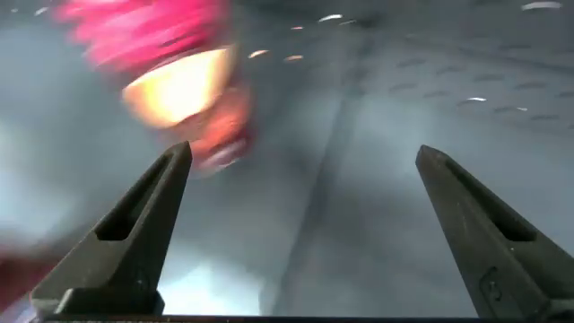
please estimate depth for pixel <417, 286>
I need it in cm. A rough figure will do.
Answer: 19 cm
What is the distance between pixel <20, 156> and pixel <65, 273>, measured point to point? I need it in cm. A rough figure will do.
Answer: 27 cm
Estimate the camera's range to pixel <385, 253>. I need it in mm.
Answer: 200 mm
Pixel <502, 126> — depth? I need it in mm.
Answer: 230 mm
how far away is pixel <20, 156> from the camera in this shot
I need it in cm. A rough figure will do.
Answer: 26 cm
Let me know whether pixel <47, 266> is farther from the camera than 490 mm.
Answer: no
